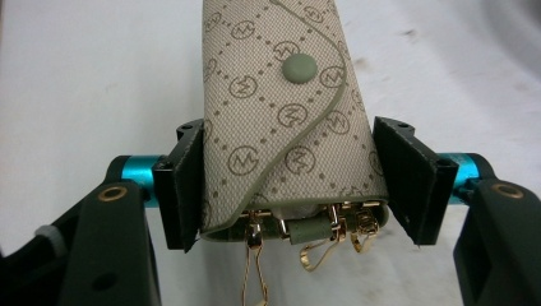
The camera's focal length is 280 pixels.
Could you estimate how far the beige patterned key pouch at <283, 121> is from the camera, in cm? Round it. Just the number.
8
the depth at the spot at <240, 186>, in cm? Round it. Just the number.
8
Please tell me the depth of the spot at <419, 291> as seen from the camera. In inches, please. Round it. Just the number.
4
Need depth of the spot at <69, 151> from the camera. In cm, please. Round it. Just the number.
14
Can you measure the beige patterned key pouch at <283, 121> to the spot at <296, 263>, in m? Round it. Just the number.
0.06
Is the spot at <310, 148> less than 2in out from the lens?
nope
